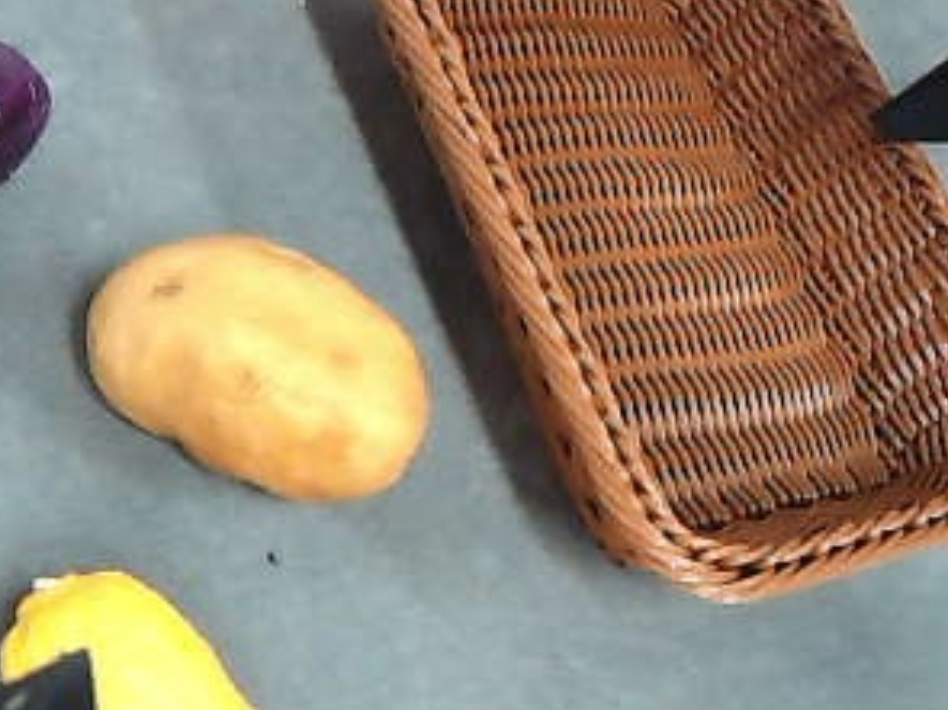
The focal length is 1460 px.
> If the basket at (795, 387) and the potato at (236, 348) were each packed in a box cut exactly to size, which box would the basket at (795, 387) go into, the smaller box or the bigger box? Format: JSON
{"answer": "the bigger box"}
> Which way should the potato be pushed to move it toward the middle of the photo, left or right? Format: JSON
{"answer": "right"}
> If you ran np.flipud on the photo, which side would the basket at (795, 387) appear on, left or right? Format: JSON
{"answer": "right"}
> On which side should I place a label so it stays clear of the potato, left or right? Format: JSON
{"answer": "right"}
